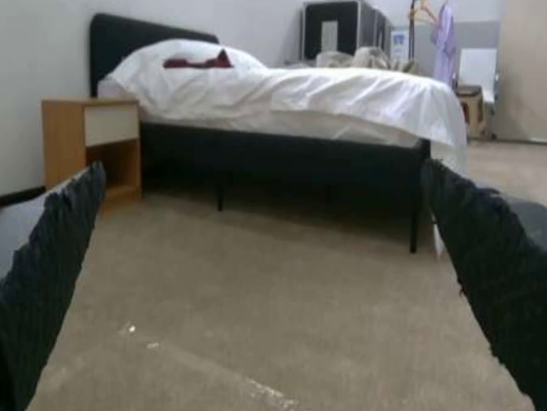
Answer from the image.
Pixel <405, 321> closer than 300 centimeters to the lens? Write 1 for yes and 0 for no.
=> 1
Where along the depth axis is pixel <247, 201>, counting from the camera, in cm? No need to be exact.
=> 229 centimeters.
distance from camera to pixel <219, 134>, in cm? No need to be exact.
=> 205 centimeters.
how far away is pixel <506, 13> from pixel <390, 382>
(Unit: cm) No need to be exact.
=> 546 centimeters.
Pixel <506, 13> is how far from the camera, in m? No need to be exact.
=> 5.23 meters.
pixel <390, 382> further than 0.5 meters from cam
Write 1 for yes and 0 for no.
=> 1
